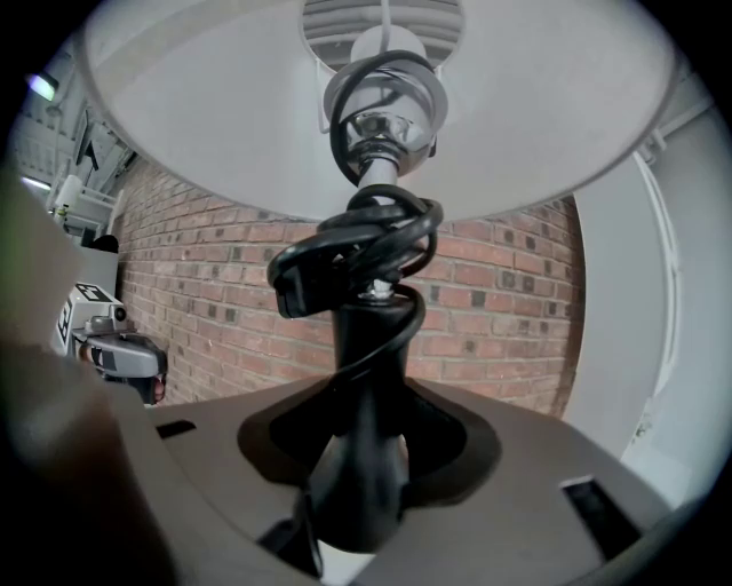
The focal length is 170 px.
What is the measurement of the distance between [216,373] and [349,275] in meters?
0.634

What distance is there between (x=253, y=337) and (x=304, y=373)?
0.173 meters

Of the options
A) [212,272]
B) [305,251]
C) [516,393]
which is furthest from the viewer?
[212,272]

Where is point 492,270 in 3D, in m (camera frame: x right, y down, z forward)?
(0.314, -0.058, 0.384)

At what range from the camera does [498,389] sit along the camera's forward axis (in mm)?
370

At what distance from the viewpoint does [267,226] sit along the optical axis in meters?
0.418

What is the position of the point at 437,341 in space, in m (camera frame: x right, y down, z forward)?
(0.162, 0.114, 0.385)

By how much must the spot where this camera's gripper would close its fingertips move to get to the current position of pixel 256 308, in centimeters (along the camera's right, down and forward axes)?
(-29.1, -1.3, 30.4)

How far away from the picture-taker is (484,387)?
0.373 metres

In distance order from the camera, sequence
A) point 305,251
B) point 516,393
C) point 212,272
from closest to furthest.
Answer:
point 305,251
point 516,393
point 212,272

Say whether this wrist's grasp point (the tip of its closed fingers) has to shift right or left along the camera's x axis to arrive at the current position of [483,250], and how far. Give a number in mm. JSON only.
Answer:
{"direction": "right", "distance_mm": 298}

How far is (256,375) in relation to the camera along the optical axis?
15.93 inches

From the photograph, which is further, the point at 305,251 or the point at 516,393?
the point at 516,393

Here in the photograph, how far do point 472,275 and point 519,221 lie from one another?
24.2cm

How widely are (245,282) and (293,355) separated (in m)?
0.239

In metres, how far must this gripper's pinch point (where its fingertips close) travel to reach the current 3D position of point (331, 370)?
0.329

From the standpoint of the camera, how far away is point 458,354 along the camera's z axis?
1.250 ft

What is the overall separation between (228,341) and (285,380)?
0.211 metres

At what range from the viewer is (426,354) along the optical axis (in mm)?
386

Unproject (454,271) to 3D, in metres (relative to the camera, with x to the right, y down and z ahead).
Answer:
(0.206, -0.052, 0.389)

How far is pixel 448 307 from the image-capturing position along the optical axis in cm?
38.7

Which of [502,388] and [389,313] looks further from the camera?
[502,388]

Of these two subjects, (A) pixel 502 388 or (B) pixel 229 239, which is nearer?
(A) pixel 502 388

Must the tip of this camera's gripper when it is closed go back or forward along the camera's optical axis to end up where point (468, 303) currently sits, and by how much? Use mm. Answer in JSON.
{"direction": "forward", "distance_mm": 278}

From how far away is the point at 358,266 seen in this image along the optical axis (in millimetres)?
79

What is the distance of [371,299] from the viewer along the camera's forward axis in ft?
0.259

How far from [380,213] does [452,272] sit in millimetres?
371
